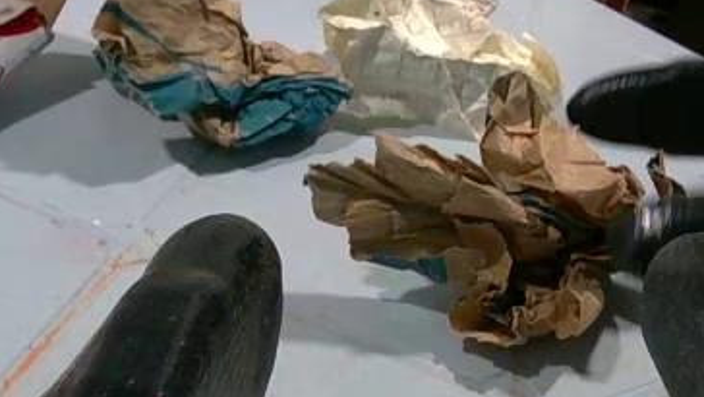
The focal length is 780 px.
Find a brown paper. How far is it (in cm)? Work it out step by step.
Location: (513, 221)
Edge pixels: (415, 145), (600, 312)
Size in pixels = sqrt((600 - 415)^2 + (312 - 145)^2) = 249 px
Real size ≈ 6.4 cm
Distance from the camera = focal length * real size / size in pixels = 780 * 6.4 / 249 = 20.0 cm
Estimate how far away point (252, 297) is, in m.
0.089
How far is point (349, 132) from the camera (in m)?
0.299
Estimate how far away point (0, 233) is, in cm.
20.9
